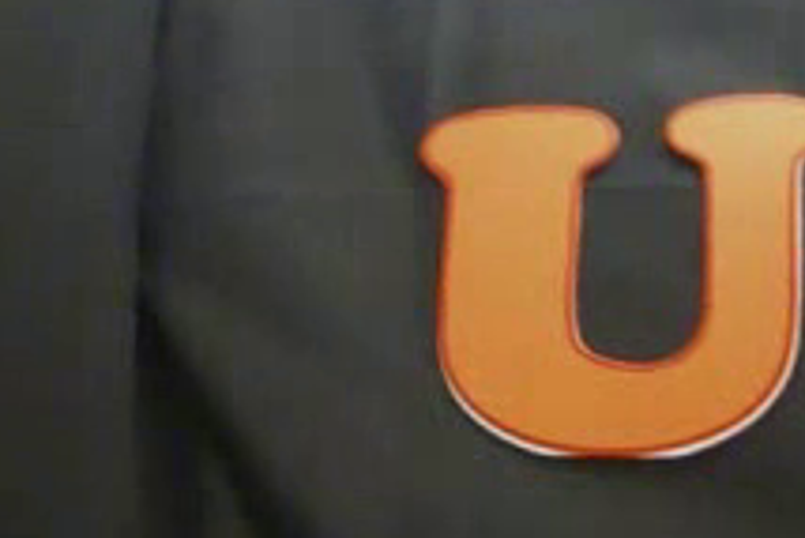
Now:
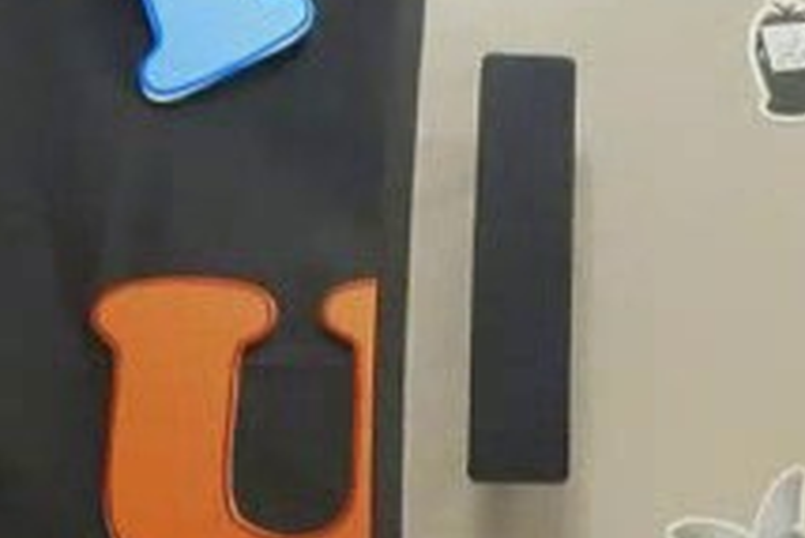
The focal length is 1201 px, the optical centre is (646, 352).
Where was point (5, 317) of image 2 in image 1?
[325, 161]
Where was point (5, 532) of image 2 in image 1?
[332, 381]
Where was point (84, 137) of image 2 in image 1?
out of view
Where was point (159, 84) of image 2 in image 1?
out of view
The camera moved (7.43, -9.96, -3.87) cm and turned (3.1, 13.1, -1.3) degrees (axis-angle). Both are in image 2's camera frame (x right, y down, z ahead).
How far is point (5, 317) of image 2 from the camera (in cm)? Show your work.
Same point in image 1: (325, 161)
Lens distortion: too large to triangulate
Depth ≈ 88.9 cm
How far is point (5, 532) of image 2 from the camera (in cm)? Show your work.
Same point in image 1: (332, 381)
Lens distortion: too large to triangulate
Depth ≈ 85.8 cm
